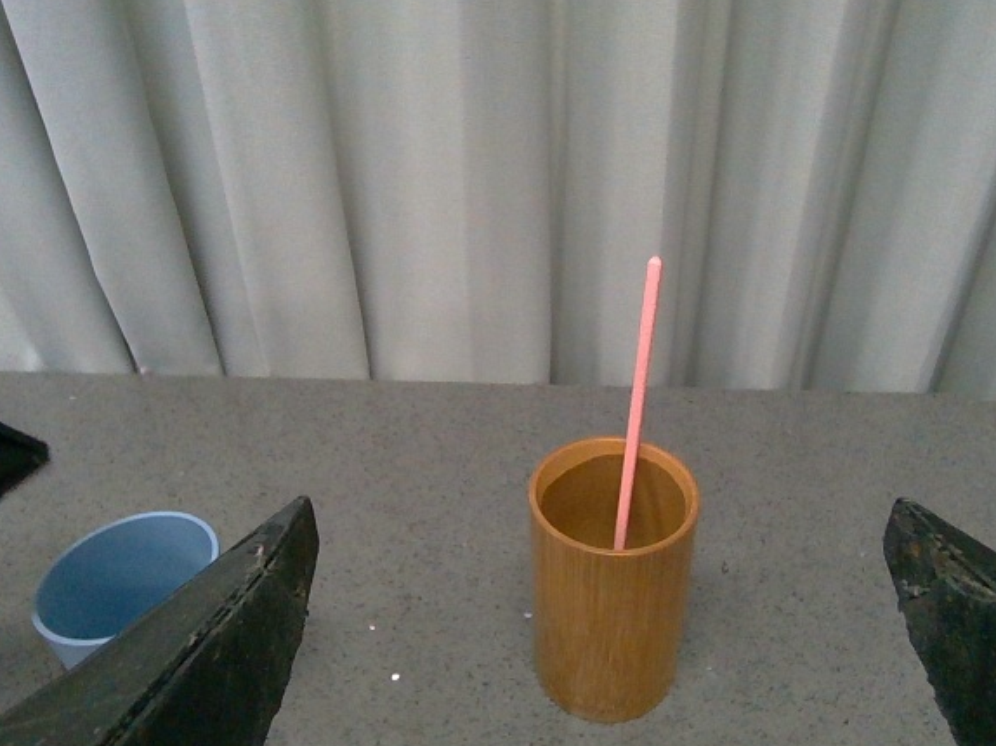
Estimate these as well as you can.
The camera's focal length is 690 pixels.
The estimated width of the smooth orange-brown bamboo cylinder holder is 72 mm.
